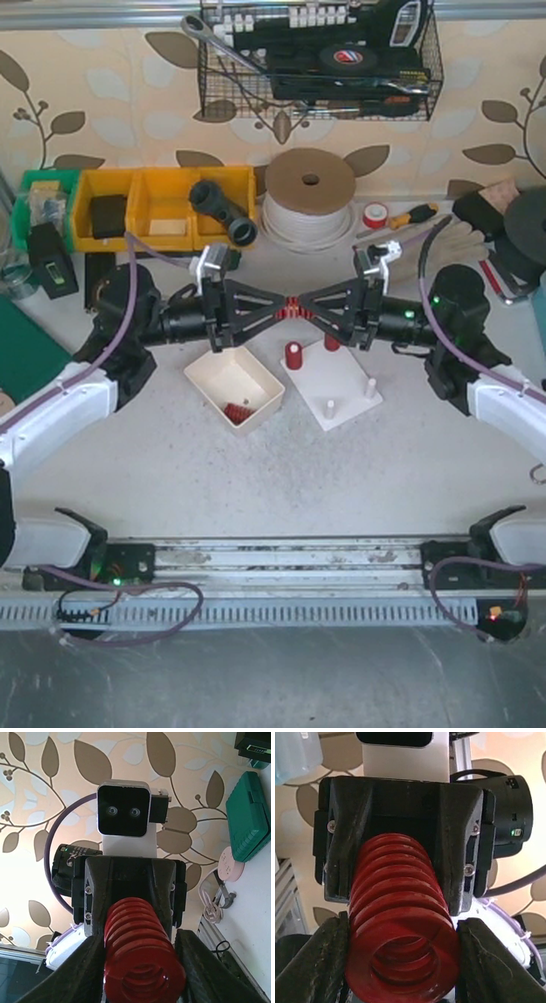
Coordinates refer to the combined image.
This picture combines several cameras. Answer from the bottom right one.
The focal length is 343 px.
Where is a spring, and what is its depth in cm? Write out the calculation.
Pixel: (400, 918)
Endpoints: (350, 922), (452, 922)
Apparent span = 452 − 350 = 102 px
Actual span ≈ 2.6 cm
Depth = focal length × actual span ÷ apparent span = 343 × 2.6 ÷ 102 = 8.7 cm
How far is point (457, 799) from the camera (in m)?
0.15
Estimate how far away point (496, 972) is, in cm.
6.1
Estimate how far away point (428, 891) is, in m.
0.10
